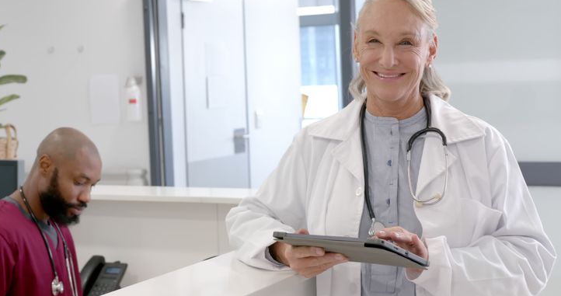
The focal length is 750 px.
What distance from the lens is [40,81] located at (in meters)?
5.33

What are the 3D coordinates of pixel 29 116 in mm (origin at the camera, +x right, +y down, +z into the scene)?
(-1831, -232, 5390)

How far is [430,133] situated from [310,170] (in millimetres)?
296

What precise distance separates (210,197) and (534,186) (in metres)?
2.12

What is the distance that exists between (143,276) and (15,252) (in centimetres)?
122

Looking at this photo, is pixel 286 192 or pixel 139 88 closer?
pixel 286 192

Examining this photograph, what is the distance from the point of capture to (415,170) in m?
1.67

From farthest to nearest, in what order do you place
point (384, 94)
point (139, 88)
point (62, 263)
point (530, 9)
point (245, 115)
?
1. point (245, 115)
2. point (139, 88)
3. point (530, 9)
4. point (62, 263)
5. point (384, 94)

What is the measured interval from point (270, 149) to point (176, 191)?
124 inches

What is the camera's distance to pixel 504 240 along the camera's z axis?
5.15 feet

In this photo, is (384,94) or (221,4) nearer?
(384,94)

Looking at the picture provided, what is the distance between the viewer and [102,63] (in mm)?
5162

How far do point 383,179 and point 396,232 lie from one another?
0.84 ft

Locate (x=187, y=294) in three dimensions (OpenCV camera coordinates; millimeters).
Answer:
(-179, 282, 1445)

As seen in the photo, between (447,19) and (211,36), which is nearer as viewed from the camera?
(447,19)

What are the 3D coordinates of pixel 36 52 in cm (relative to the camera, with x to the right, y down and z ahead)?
(-175, -69, 532)

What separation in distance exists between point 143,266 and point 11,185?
0.71m

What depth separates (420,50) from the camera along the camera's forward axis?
1668 millimetres

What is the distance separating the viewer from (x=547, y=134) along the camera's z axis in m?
4.25

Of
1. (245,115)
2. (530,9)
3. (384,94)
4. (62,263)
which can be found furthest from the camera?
(245,115)

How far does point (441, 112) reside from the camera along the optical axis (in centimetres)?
171

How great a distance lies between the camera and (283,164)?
181cm

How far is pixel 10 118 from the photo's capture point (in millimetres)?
5434
